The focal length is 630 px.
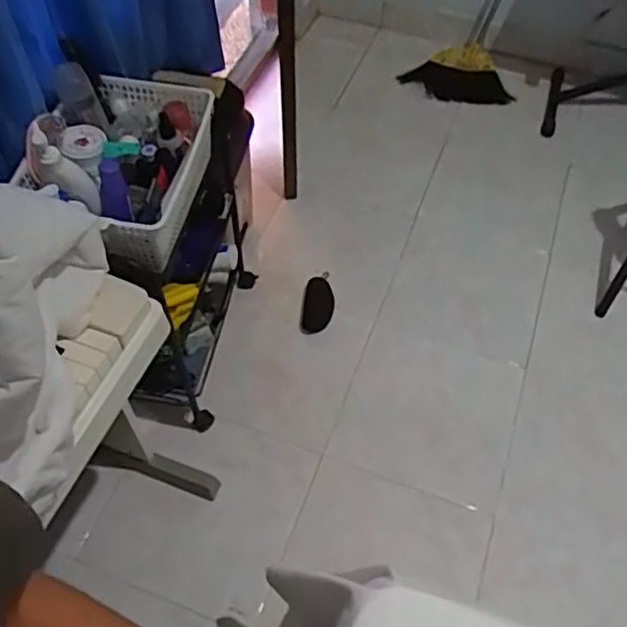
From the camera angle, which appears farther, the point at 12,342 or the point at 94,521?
the point at 94,521

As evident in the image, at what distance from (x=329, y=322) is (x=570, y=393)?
0.714 m

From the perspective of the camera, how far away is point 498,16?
2.094 meters

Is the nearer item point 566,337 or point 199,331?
point 199,331

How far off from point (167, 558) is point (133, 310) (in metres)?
0.734

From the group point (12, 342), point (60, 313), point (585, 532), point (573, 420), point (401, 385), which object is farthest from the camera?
point (573, 420)

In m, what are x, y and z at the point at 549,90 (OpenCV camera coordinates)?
(0.807, -0.762, 2.147)

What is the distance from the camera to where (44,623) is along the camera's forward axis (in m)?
0.381

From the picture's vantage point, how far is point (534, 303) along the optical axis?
165.7cm

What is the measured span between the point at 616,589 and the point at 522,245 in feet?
2.853

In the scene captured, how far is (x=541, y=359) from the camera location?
1.720 m

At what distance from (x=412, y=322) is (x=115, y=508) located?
820 millimetres

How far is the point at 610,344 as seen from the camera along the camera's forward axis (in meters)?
1.703

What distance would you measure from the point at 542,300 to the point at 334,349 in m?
0.569

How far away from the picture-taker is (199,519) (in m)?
1.349

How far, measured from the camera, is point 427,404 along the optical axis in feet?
5.024

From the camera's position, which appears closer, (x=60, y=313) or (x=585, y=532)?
(x=60, y=313)

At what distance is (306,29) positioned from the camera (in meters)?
2.512

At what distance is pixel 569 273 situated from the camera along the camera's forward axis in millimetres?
1660

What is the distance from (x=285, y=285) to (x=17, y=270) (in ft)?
3.948

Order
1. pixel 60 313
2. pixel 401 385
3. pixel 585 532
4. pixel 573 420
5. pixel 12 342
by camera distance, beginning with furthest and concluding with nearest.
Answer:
pixel 573 420 → pixel 401 385 → pixel 585 532 → pixel 60 313 → pixel 12 342

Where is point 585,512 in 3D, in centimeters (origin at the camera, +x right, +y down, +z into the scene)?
(56.6, 41.4, 131.6)

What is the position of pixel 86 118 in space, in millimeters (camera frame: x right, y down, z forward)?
(-377, -325, 1049)
